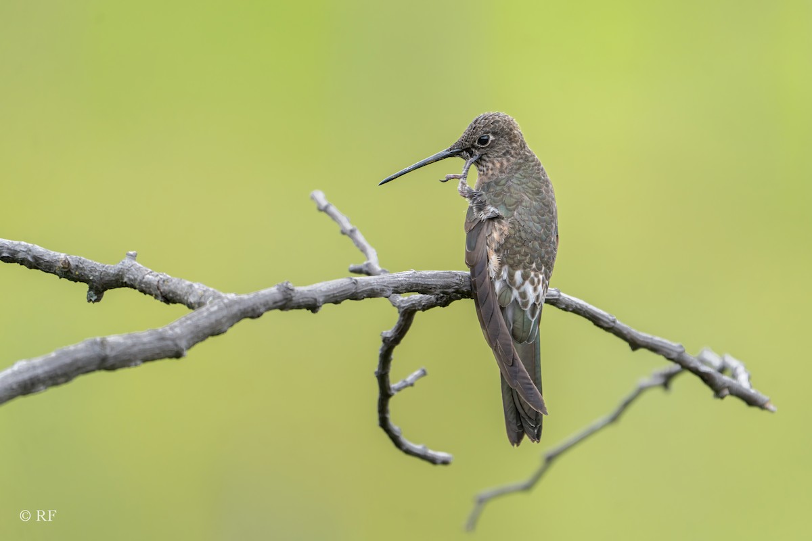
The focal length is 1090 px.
Input: 1 inch wide hole, the hummingbird seen at [507, 256] pass or not
Output: no
Input: Work out how far the hummingbird seen at [507, 256] is from the camera's viewpoint.
Output: ~19 inches
